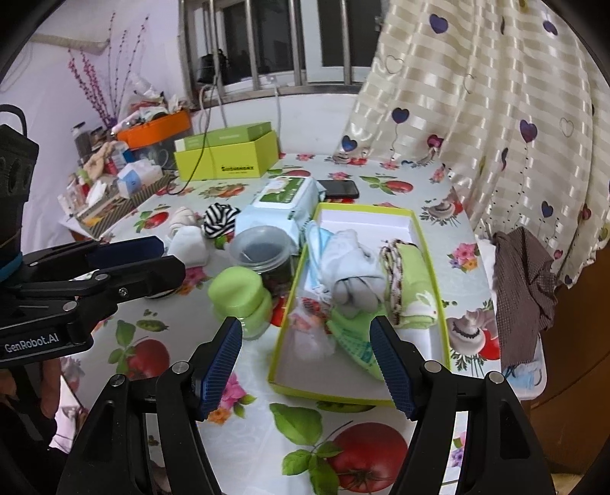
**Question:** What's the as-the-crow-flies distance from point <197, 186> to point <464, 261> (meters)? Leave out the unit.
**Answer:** 0.618

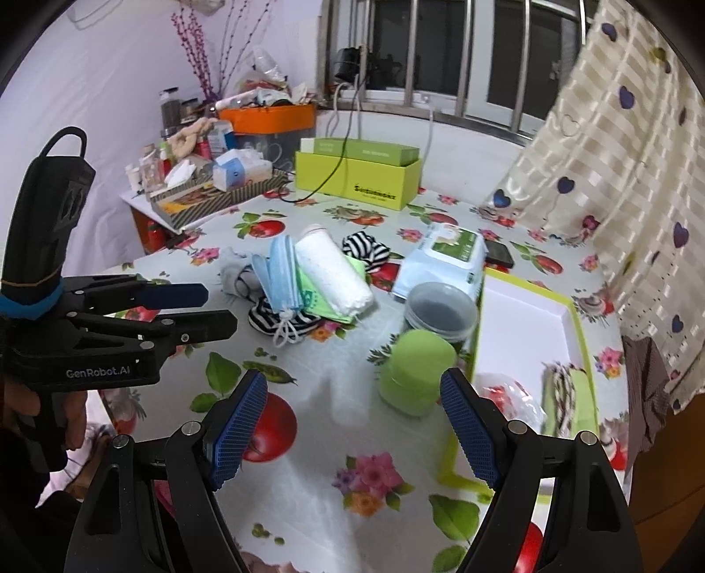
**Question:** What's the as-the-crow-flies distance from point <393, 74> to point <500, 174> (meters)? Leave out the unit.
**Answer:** 0.407

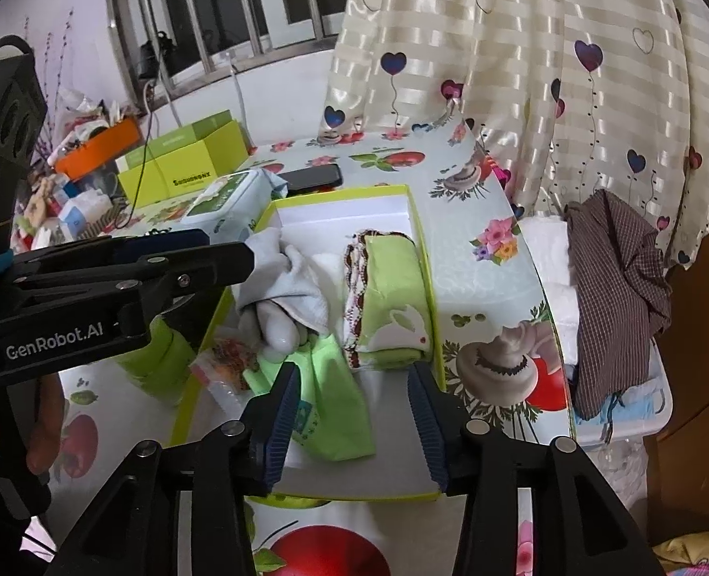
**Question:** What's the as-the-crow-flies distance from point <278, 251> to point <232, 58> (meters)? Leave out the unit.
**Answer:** 0.642

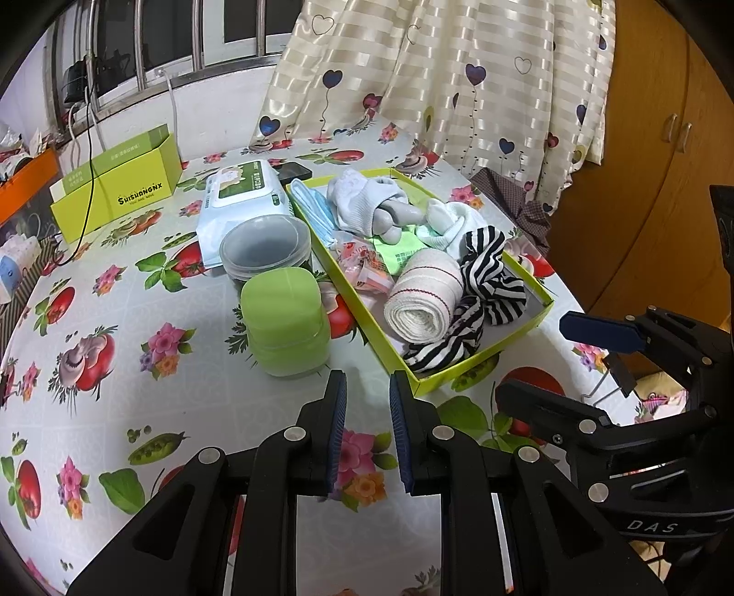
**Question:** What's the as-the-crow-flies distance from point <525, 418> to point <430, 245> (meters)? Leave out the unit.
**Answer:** 0.177

